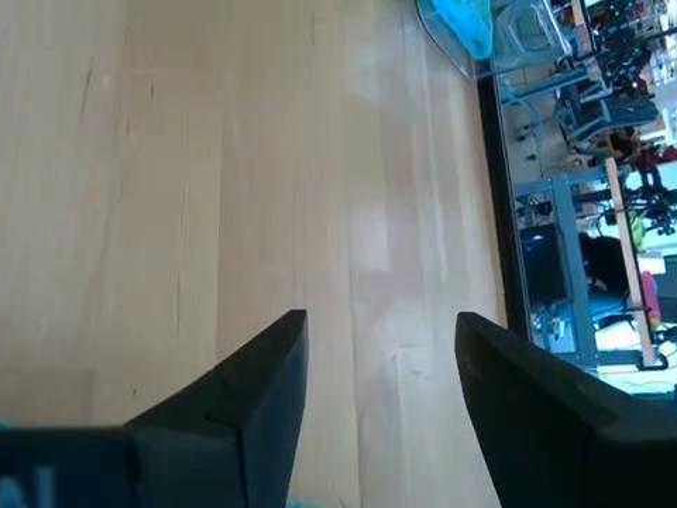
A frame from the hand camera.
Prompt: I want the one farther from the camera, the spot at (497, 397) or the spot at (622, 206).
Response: The farther one is the spot at (622, 206).

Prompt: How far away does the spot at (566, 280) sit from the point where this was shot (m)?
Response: 2.62 meters or so.

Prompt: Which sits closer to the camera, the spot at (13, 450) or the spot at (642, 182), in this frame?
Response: The spot at (13, 450) is nearer.

